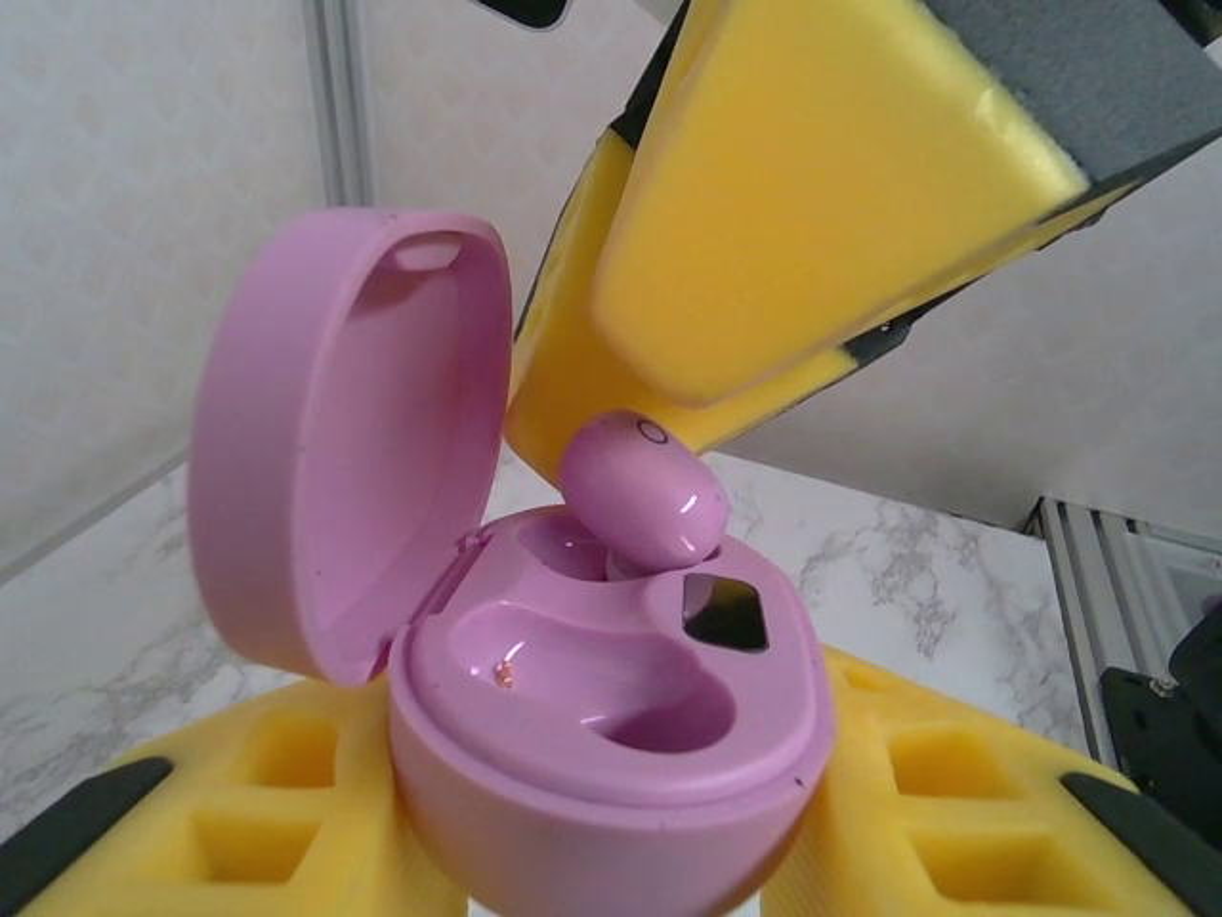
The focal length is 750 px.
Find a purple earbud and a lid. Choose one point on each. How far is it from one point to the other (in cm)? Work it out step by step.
Purple earbud: pixel (638, 488), depth ~ 7.9 cm
Lid: pixel (346, 438), depth ~ 7.0 cm
Gap in the image plane ~ 2.8 cm
Depth gap = 7.9 - 7.0 = 0.9 cm
Distance = sqrt(gap in the image plane**2 + depth gap**2) = sqrt(2.8**2 + 0.9**2) = 2.9 cm
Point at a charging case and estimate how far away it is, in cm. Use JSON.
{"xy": [613, 746], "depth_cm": 5.3}
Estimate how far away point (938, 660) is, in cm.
51.9
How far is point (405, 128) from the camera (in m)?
0.719
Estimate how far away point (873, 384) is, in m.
0.695
